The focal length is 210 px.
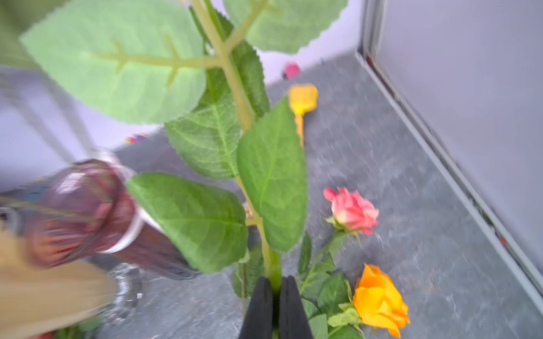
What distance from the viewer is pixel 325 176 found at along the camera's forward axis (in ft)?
1.269

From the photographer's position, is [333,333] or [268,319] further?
[333,333]

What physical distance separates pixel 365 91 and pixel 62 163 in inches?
30.00

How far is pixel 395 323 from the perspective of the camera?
0.805 ft

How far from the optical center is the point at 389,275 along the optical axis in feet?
0.993

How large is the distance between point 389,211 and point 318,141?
169 mm

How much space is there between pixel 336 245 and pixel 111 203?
291 millimetres

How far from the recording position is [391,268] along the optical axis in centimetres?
30.5

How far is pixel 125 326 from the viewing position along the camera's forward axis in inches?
13.99

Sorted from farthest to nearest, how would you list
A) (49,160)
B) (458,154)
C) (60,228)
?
(49,160) > (458,154) > (60,228)

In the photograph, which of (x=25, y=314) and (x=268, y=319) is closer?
(x=268, y=319)

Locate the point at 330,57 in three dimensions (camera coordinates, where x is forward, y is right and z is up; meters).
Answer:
(0.504, 0.141, 0.248)

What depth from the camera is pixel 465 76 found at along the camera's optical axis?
29.3 cm

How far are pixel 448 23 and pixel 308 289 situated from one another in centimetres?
40.4

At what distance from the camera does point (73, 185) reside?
21.0 cm

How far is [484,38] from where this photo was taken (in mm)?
257

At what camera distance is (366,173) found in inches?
14.64

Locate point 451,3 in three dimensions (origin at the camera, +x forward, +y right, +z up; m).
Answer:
(0.287, 0.243, 0.209)

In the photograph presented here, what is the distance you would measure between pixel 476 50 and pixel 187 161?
0.376 m

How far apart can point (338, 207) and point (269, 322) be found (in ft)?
0.840

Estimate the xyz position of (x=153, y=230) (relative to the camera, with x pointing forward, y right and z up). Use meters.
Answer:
(0.251, -0.139, -0.067)

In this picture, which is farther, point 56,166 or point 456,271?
point 56,166

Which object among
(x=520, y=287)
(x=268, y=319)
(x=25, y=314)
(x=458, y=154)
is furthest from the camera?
(x=458, y=154)
